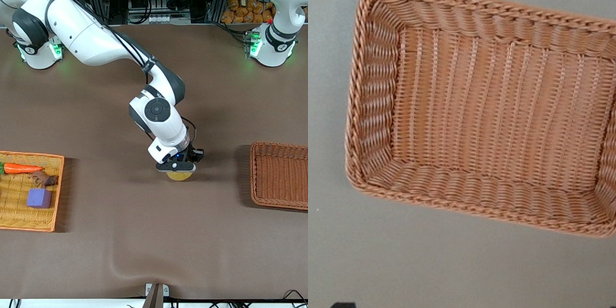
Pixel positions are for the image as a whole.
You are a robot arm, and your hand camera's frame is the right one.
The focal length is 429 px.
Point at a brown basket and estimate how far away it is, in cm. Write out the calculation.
Position in the image: (373, 96)
Edges: (477, 215), (516, 4)
Size in the image = sqrt((516 - 477)^2 + (215 - 4)^2) = 215 px
True size ≈ 24.4 cm
Distance from the camera = focal length * true size / size in the image = 429 * 24.4 / 215 = 48.7 cm
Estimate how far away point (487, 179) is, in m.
0.56
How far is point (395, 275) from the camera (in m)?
0.60
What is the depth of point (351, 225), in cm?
59.0
